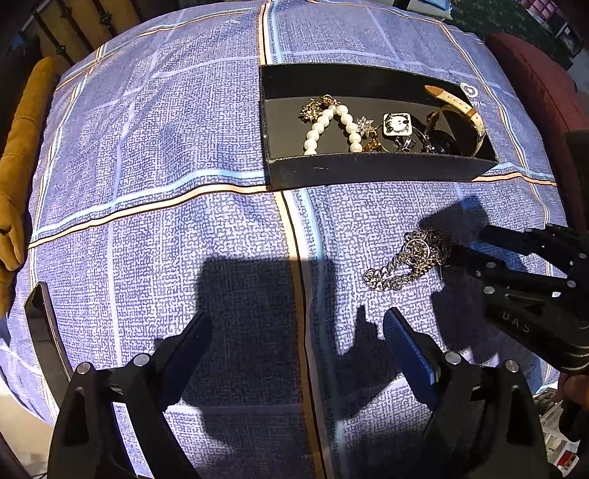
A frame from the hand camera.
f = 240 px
The gold brooch at column 310, row 111 has a depth from the camera of 0.180 m.
The z-distance from the camera to the spot at pixel column 321, row 374 is 0.133 m.
The black jewelry tray at column 375, row 168 and the blue plaid sheet at column 176, row 149 sit about 0.157 m from each other.
The range from the camera to the beige strap at column 467, row 111 is 0.128 m.
From the beige strap at column 467, row 111 to the gold brooch at column 310, row 111 it is 0.134 m.
The square-faced pendant at column 397, row 124 and the spot at pixel column 372, row 402 sit about 0.224 m from each other.
The range from the camera to the black jewelry tray at column 375, row 168 is 0.152 m.
